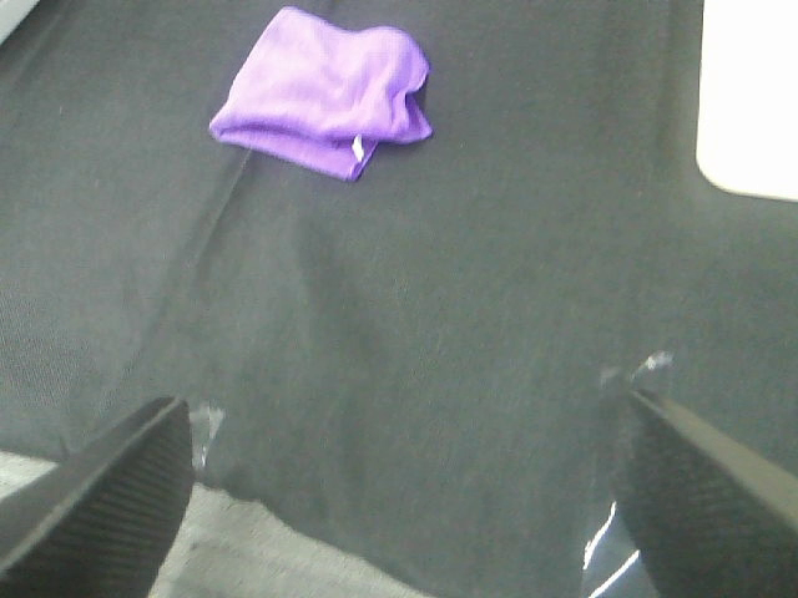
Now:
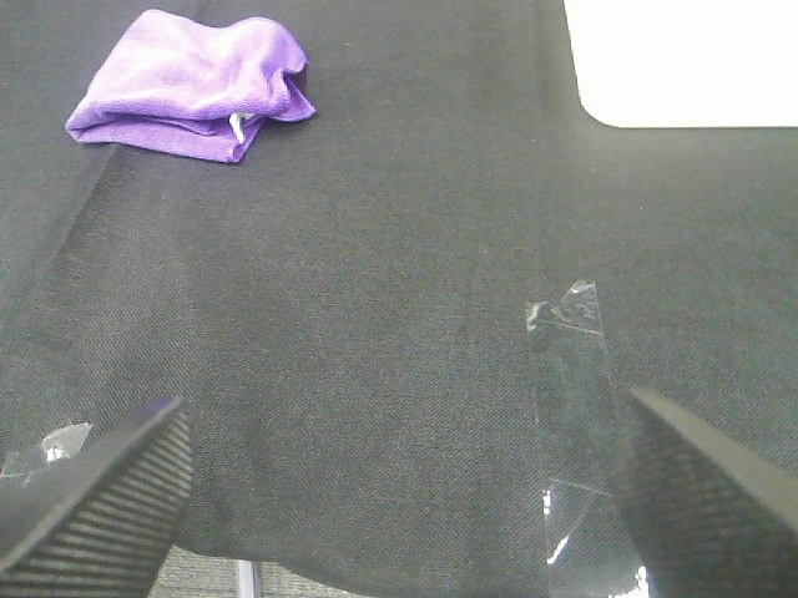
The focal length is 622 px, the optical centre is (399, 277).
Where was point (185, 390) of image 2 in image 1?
[298, 398]
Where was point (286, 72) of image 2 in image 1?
[407, 92]
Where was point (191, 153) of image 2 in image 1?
[316, 167]
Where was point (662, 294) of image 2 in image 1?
[734, 380]
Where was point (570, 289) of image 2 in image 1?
[647, 359]
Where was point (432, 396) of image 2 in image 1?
[503, 441]
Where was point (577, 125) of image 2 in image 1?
[688, 181]
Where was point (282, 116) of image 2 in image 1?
[400, 139]
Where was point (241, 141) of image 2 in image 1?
[360, 159]
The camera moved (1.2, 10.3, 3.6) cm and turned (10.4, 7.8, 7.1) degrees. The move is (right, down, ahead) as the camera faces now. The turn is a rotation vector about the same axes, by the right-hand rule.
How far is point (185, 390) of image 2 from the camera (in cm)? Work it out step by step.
In image 1: (298, 398)
Lens distortion: small
Without the rotation = (298, 398) rotated by (-10.4, -7.8, -7.1) degrees = (225, 545)
Shift in y = 545 - 390 = 155 px
Pixels from centre = 545 - 277 = 268 px
Depth = (focal length × move down - pixels from centre × move ahead) / shift = (622 × 10.3 - 268 × 3.6) / 155 = (6406.6 - 964.8) / 155 = 5441.8 / 155 = 35.1 cm
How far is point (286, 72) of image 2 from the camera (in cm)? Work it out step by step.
In image 1: (407, 92)
Lens distortion: small
Without the rotation = (407, 92) rotated by (-10.4, -7.8, -7.1) degrees = (308, 214)
Shift in y = 214 - 72 = 142 px
Pixels from centre = 214 - 277 = -63 px
Depth = (focal length × move down - pixels from centre × move ahead) / shift = (622 × 10.3 - (-63) × 3.6) / 142 = (6406.6 - (-226.8)) / 142 = 6633.4 / 142 = 46.7 cm
